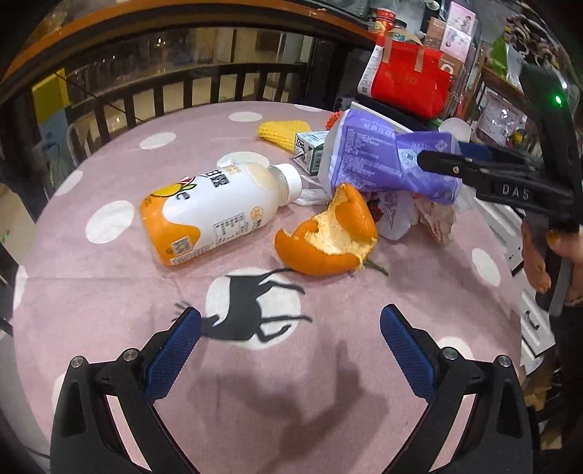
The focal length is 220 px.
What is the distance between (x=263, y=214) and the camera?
17.7cm

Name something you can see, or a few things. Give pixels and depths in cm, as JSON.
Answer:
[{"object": "white-and-orange bottle", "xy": [215, 212], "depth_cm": 14.9}, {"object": "round pink dotted tablecloth", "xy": [109, 292], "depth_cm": 14.0}, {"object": "orange peel", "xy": [328, 237], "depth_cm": 17.6}]

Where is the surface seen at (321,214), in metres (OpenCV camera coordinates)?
(0.026, -0.026, 0.196)

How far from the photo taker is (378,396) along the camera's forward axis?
0.126 meters

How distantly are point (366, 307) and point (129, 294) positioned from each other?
196 millimetres

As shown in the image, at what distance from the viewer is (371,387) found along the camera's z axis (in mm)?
131

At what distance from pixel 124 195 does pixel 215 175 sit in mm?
160

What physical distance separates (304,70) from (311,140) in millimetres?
1178

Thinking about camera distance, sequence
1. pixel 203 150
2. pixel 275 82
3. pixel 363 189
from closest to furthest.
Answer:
pixel 363 189
pixel 203 150
pixel 275 82

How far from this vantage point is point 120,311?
133 mm

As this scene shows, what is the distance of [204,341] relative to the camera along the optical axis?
0.447 feet

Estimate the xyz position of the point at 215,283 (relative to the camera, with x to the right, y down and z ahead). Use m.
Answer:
(-0.060, 0.030, 0.167)

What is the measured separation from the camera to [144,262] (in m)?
0.165

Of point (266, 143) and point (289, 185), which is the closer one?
point (289, 185)

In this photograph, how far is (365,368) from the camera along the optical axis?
0.140 m

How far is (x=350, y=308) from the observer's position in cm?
17.1

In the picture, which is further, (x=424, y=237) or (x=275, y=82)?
(x=275, y=82)

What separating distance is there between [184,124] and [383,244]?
16.34 inches
